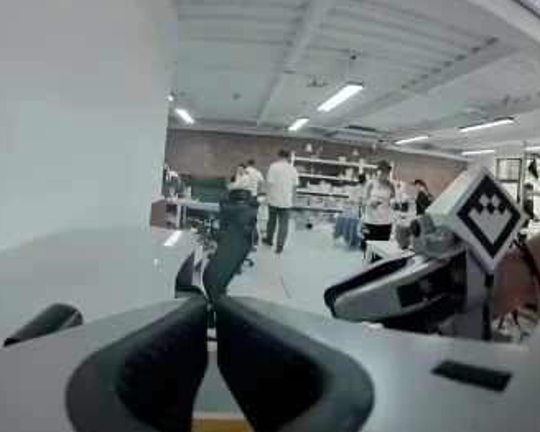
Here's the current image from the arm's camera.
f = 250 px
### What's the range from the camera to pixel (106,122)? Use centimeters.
98.9 cm

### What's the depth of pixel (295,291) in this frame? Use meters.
3.091 m

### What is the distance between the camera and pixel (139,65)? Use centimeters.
123.6 cm

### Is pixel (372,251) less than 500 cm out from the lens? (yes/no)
yes

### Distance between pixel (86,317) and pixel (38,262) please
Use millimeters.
303 mm

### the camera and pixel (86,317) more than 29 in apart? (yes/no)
no

